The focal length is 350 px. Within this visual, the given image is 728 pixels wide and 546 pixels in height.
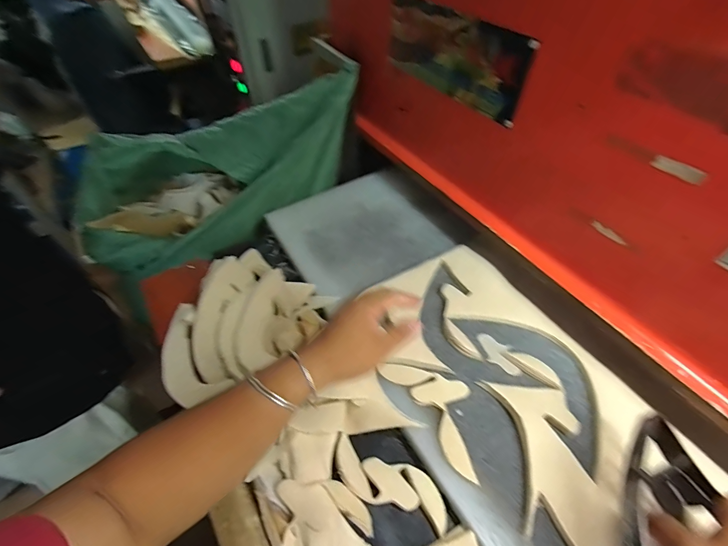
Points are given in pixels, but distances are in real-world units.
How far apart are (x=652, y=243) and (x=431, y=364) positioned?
1.336 ft

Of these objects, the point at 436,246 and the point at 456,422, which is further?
the point at 436,246

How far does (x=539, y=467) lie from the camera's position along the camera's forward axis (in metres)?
0.412

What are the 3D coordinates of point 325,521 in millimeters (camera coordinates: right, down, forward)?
(-42, 275, 389)

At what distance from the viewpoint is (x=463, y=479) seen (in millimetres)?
414

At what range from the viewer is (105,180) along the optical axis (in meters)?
0.709

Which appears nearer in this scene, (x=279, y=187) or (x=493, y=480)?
(x=493, y=480)

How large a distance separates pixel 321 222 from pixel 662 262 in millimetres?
571

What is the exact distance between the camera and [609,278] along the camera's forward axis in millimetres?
617

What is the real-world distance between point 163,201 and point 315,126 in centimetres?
42.3

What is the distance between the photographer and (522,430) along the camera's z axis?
43.8 cm

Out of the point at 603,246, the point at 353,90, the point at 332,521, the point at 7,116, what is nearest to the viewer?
the point at 332,521

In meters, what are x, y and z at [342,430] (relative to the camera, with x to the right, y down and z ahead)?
(-0.028, 0.205, 0.457)

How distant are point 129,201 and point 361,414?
2.331 ft

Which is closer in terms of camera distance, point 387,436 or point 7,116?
point 387,436

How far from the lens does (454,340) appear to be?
0.519m

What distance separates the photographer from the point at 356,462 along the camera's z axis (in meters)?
0.443

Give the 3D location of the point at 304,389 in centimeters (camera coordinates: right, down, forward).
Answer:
(-5.6, 11.0, 33.3)

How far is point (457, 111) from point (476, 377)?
0.447 meters

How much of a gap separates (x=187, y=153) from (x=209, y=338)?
44.3 centimetres

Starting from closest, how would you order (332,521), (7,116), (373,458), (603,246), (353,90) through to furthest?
(332,521)
(373,458)
(603,246)
(353,90)
(7,116)

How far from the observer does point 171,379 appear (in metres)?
0.480

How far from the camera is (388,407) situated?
45.3 cm
